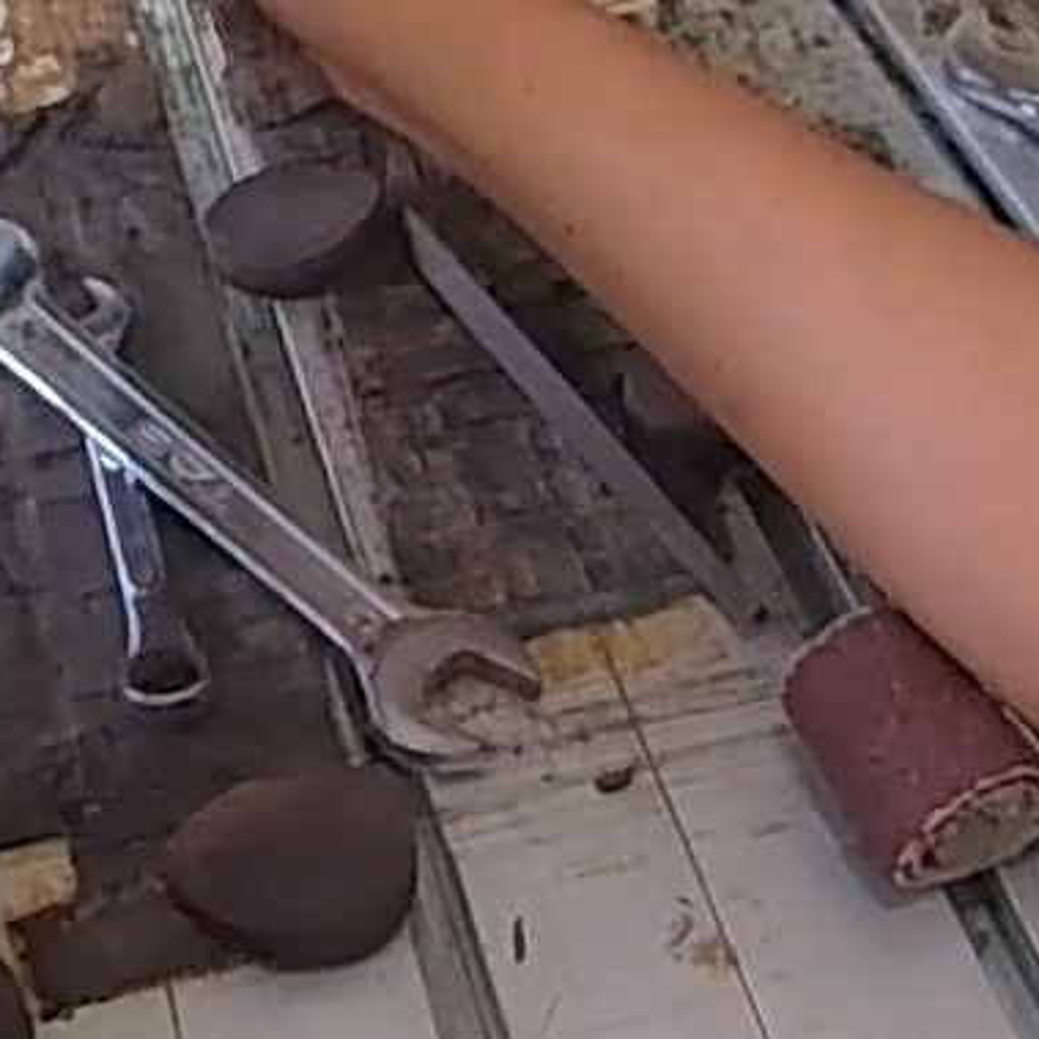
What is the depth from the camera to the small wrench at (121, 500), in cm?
37.3
